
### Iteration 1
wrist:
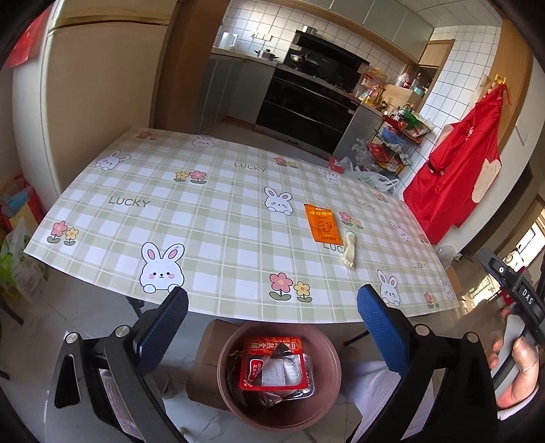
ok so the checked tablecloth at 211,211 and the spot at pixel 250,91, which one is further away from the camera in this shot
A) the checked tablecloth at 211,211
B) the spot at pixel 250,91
B

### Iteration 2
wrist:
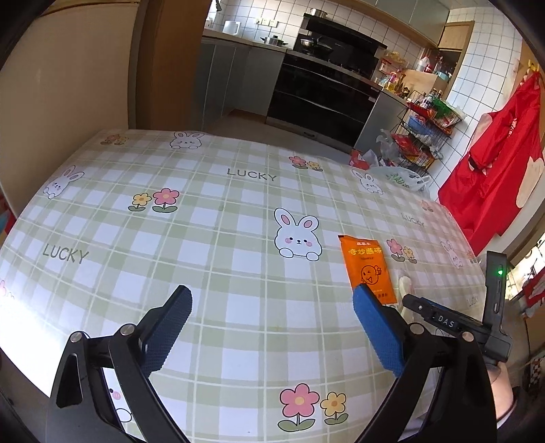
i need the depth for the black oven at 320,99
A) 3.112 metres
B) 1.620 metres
B
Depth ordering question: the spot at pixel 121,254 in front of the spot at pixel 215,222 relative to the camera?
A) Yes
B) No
A
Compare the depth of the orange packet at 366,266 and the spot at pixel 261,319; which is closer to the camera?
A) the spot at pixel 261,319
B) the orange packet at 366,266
A
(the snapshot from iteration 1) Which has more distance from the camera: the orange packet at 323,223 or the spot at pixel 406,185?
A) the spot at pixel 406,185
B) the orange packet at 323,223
A
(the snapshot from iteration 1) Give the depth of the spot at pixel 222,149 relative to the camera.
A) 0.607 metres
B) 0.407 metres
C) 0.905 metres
A
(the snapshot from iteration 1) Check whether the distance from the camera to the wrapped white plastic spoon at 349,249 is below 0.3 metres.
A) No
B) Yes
A
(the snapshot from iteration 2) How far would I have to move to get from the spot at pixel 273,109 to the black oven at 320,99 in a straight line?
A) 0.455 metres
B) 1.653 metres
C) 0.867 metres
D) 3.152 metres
A
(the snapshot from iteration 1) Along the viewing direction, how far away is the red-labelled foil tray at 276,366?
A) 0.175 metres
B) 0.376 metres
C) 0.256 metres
B
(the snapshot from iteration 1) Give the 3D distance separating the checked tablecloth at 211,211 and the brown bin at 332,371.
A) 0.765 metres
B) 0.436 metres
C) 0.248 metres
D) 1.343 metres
B
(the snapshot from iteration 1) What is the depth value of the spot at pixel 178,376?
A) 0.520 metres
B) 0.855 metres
A
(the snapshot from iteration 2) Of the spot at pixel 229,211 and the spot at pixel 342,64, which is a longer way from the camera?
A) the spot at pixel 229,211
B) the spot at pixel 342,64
B
